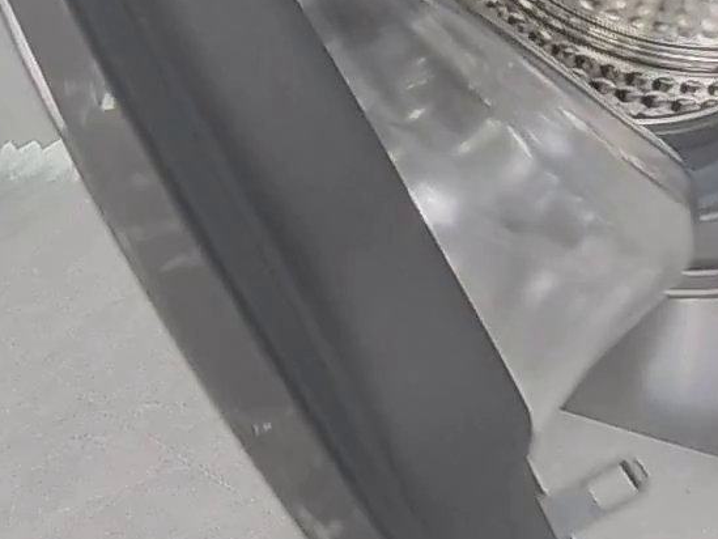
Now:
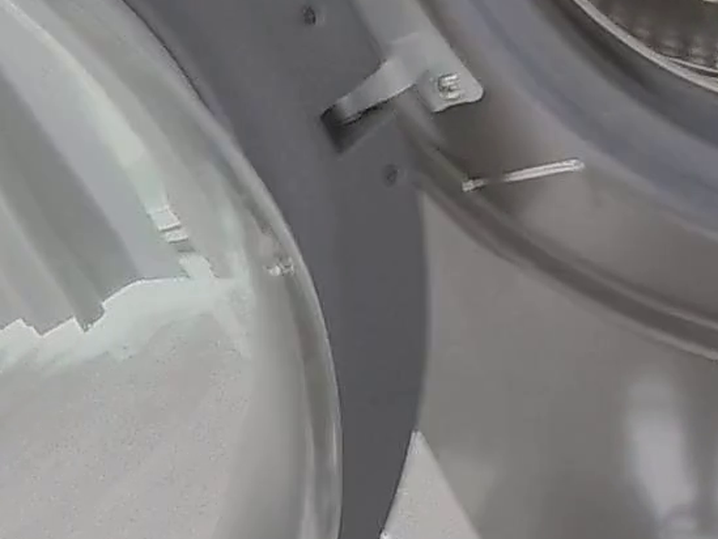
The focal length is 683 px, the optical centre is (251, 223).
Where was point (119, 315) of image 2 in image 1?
hidden
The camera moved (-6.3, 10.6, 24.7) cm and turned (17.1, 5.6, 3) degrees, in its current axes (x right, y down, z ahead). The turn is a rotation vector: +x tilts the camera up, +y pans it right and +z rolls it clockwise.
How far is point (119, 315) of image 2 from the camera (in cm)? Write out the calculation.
Match in image 1: hidden, so can't triangulate
Depth by eye ≈ 132.9 cm
